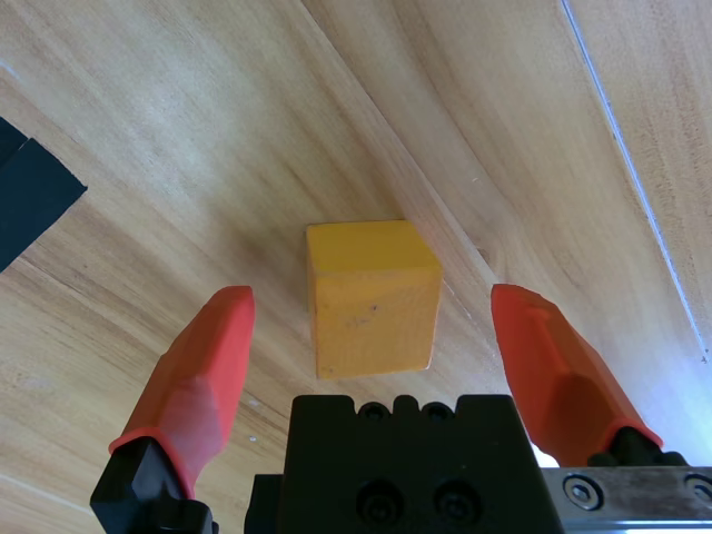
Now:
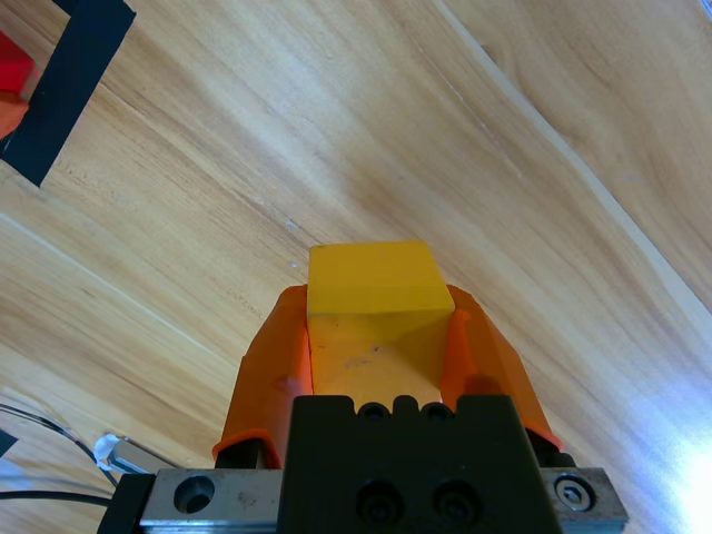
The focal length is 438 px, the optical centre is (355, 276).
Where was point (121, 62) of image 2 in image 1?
[57, 238]
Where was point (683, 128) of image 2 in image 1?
[625, 319]
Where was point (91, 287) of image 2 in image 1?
out of view
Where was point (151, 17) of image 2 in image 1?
[109, 193]
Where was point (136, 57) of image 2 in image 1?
[79, 234]
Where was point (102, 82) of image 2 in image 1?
[24, 258]
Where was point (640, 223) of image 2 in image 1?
hidden
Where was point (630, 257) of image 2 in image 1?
hidden
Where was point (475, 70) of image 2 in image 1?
[468, 269]
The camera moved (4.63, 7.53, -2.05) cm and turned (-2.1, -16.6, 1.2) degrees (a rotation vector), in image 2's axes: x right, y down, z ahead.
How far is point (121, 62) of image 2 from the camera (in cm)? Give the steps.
Match in image 1: (57, 238)
Lens distortion: small
Without the rotation = (57, 238) rotated by (2.1, 16.6, -1.2) degrees = (214, 232)
Parallax in y = 232 - 62 = 170 px
Pixels from centre = 232 - 276 = -44 px
Depth = (focal length · move down - pixels from centre · move ahead) / parallax = (438 · 7.53 - (-44) · (-2.05)) / 170 = (3298.14 - 90.2) / 170 = 3207.94 / 170 = 18.9 cm
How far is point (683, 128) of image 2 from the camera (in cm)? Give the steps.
Match in image 1: (625, 319)
Lens distortion: small
Without the rotation = (625, 319) rotated by (2.1, 16.6, -1.2) degrees = (845, 304)
Parallax in y = 304 - 128 = 176 px
Pixels from centre = 304 - 276 = 28 px
Depth = (focal length · move down - pixels from centre · move ahead) / parallax = (438 · 7.53 - 28 · (-2.05)) / 176 = (3298.14 - (-57.4)) / 176 = 3355.54 / 176 = 19.1 cm
